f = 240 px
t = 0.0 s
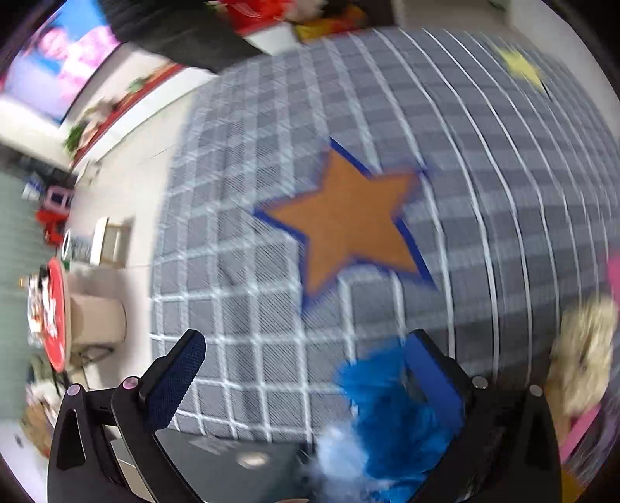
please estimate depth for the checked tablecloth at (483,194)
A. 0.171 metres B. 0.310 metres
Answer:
A
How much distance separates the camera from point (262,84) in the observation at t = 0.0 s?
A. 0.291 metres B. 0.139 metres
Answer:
A
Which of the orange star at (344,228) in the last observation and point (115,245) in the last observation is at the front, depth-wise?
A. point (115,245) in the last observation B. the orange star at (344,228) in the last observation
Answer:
B
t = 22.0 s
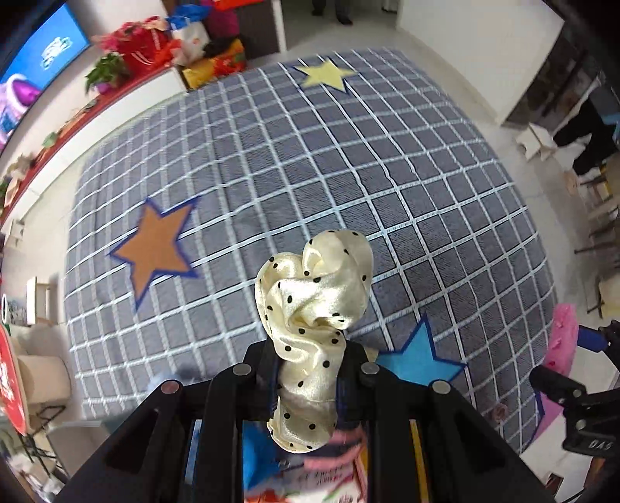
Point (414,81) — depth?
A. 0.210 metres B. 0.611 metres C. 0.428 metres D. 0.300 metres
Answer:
D
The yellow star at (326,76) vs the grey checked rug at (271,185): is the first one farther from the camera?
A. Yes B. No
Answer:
A
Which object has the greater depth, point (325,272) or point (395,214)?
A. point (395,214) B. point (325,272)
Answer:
A
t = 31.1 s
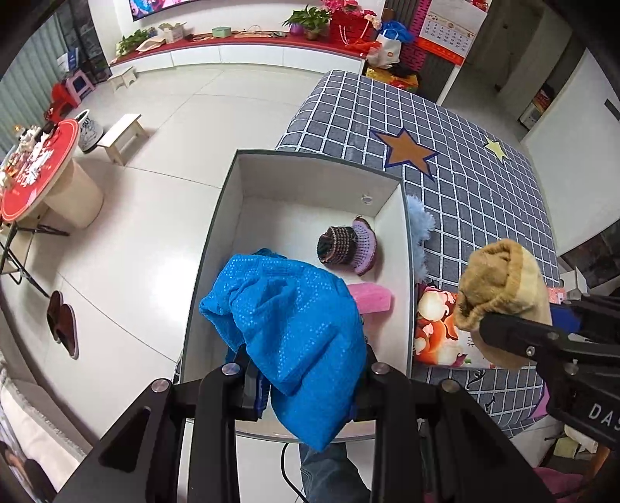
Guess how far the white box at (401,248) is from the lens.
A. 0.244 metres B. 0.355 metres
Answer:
A
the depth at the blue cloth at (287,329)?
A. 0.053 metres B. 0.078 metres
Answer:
B
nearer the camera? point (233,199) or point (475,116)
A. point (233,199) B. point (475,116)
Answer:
A
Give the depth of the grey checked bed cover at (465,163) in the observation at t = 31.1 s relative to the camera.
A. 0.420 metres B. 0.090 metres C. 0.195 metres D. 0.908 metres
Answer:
A
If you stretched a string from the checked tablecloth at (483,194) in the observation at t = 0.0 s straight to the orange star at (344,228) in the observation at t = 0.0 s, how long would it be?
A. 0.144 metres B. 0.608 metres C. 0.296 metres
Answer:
A
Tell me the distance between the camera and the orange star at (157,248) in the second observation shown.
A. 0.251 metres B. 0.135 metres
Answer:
A
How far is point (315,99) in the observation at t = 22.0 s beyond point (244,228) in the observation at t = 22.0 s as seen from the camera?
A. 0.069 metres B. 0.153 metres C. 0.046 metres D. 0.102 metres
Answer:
C
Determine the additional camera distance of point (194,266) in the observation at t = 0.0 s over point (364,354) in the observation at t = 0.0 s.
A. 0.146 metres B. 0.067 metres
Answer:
B
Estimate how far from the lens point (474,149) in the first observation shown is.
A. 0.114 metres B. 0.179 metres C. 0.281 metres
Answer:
B
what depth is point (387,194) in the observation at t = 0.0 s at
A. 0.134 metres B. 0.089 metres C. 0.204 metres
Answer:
C
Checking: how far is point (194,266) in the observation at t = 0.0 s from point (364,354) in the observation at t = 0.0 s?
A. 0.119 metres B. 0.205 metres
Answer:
B
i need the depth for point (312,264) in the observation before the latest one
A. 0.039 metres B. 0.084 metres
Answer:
B
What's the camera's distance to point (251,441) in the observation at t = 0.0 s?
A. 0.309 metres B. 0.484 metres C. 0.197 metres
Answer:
C
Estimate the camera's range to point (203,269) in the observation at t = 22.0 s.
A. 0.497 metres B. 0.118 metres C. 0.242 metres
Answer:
C
